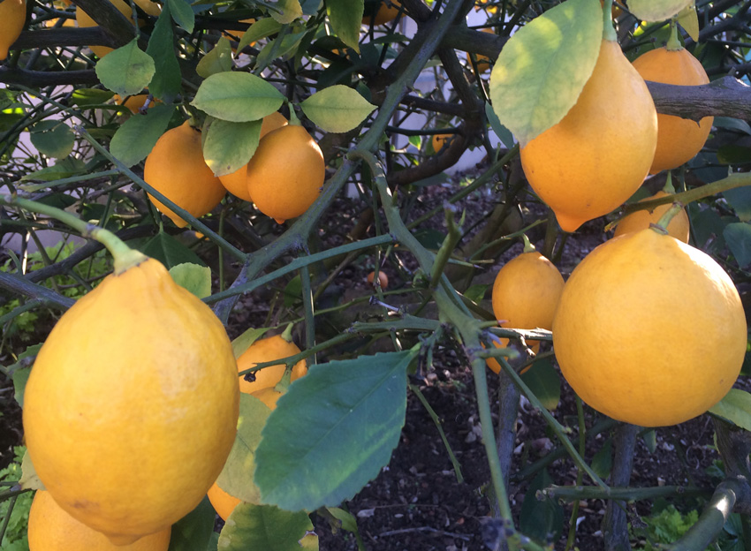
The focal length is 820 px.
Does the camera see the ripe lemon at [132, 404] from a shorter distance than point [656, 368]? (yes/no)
yes
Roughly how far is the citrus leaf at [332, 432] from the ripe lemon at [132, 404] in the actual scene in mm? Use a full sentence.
As the crow flies, the citrus leaf at [332, 432] to the ripe lemon at [132, 404] is 68 millimeters.
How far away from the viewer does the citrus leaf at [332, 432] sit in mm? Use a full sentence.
In this image, the depth of the citrus leaf at [332, 432] is roughly 283 millimeters.
